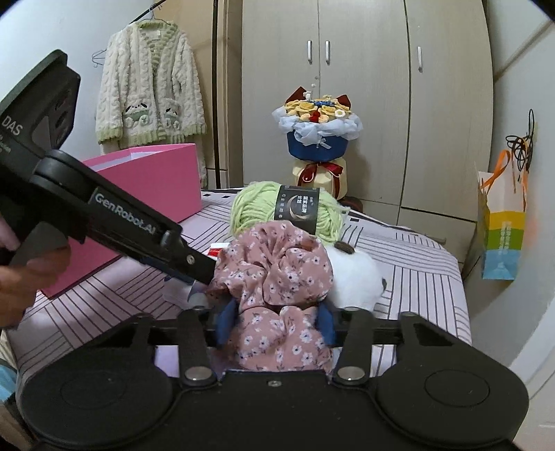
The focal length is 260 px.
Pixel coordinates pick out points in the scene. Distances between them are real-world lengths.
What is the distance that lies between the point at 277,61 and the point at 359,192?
2.135 ft

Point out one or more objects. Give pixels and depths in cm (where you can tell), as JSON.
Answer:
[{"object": "white plush", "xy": [357, 277], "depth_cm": 16.4}, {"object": "floral cloth", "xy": [277, 277], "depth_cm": 12.5}, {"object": "coloured paper bag", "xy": [503, 225]}, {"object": "flower bouquet", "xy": [317, 139], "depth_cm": 71.5}, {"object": "yarn ball", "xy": [288, 212], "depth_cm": 25.9}]

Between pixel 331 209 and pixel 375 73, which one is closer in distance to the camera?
pixel 331 209

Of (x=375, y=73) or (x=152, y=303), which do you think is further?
(x=375, y=73)

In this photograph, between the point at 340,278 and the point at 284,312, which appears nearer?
the point at 284,312

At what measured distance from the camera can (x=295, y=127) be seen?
0.714 metres

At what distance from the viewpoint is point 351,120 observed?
0.701m

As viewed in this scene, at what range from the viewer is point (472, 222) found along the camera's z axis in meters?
0.820

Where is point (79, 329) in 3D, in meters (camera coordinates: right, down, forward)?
(-0.178, 0.082, 0.176)

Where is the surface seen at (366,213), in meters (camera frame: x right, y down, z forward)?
(0.378, -0.109, 1.011)

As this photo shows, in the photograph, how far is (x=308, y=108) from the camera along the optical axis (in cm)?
71.2

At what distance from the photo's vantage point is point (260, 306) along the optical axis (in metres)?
0.123

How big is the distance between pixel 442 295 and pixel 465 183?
2.709ft

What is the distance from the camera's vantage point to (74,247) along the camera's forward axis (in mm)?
226

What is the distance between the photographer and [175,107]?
1.090 m

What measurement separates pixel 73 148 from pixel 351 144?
1.589 meters

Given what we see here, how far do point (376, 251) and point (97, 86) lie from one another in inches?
71.88

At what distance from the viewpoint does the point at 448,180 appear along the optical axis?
80.7 centimetres
